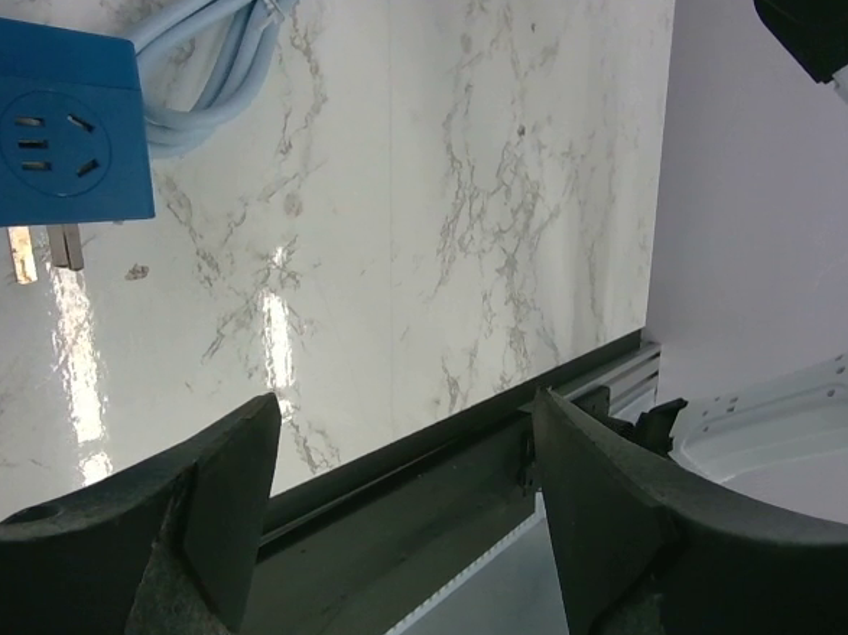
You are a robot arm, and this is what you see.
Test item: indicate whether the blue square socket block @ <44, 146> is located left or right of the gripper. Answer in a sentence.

To reach the blue square socket block @ <44, 146>, the hand has to go left.

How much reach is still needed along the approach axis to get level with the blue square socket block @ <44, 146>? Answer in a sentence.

Measured along the approach axis, the fingertips are short of the blue square socket block @ <44, 146> by 2.8 inches.

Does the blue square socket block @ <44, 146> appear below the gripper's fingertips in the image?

No.

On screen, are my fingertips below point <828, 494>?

No.

